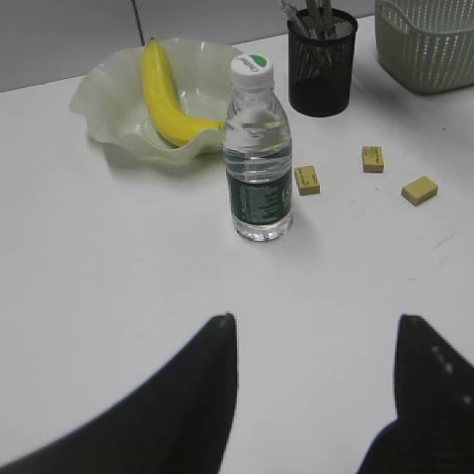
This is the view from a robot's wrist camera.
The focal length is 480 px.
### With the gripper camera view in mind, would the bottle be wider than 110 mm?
No.

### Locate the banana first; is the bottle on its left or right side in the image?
Right.

